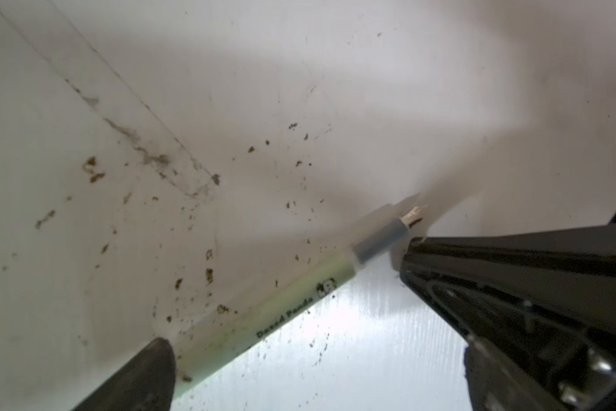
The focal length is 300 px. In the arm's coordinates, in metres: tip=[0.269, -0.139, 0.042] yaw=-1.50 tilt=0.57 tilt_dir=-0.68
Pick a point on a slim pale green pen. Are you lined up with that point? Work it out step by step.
Slim pale green pen: at (243, 332)
Going straight down, the gripper lands at: (293, 314)
Error right in the picture ≈ -0.020 m
Error up in the picture ≈ -0.004 m
Picture right, in the arm's axes = (cos(yaw), sin(yaw)) = (cos(-1.50), sin(-1.50)) = (0.071, -0.997)
Picture up, in the arm's axes = (-sin(yaw), cos(yaw)) = (0.997, 0.071)
Move = error right × picture right + error up × picture up = -0.020 × (0.071, -0.997) + (-0.004) × (0.997, 0.071) = (-0.005, 0.020) m
New position = tip + move = (0.269, -0.139) + (-0.005, 0.020) = (0.264, -0.119) m
Length of the move = √((-0.005)² + 0.020²) = 0.021 m
Lined up (within 0.02 m)? 0.021 ≥ 0.02, so no
